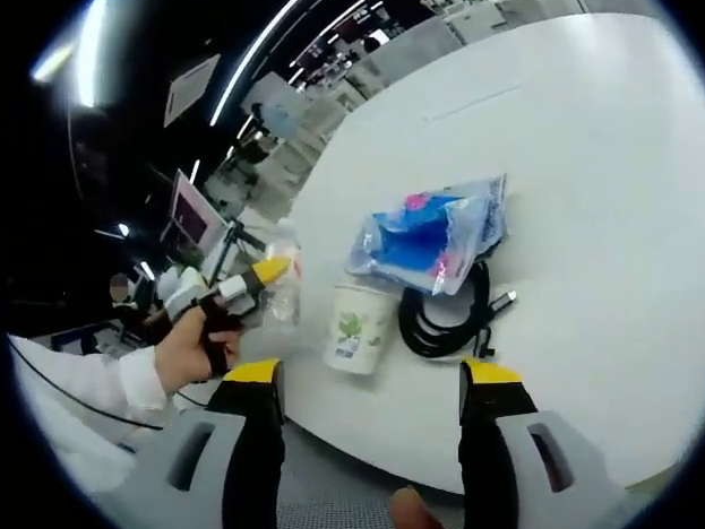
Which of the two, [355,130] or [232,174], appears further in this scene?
[232,174]

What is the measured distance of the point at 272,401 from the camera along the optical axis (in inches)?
2.84

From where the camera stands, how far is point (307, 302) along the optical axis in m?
0.404

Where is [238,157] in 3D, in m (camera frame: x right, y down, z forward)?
(-2.380, -2.160, 4.163)

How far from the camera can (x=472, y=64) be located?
1.410 ft

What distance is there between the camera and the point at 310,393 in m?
0.286

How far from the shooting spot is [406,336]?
21.8cm

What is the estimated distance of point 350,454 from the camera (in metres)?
0.197

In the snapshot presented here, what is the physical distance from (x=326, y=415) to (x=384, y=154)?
1.633ft

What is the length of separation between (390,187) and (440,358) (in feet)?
0.980

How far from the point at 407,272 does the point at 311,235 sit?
1.123ft

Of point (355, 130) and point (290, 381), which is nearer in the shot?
point (290, 381)

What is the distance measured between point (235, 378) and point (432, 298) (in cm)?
19.7

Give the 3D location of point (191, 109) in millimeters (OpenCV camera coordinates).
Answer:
(-2800, -2589, 2728)

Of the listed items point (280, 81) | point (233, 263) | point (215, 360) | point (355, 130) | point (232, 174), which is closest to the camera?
point (215, 360)

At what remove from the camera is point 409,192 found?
348 millimetres

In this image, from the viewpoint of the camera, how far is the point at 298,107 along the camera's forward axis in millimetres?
3450

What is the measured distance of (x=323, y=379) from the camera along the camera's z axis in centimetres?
28.5

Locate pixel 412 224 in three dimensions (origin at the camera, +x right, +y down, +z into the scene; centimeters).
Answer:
(5.7, -3.8, 22.1)

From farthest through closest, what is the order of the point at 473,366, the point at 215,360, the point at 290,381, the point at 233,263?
1. the point at 233,263
2. the point at 290,381
3. the point at 215,360
4. the point at 473,366

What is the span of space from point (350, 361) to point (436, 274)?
4.37 inches

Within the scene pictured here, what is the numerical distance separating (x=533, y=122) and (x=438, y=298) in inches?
11.32

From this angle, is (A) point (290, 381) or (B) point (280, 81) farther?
(B) point (280, 81)
